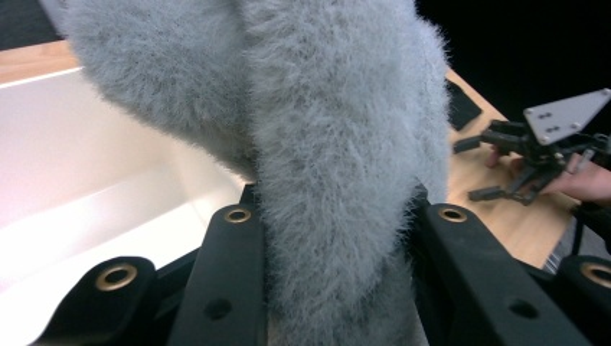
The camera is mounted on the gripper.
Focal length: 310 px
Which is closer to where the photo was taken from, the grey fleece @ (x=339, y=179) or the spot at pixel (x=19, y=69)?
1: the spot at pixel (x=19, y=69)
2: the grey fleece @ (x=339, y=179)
2
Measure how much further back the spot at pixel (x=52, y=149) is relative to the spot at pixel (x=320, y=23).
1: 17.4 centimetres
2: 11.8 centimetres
1
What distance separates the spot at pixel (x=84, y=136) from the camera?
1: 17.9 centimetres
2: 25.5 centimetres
2
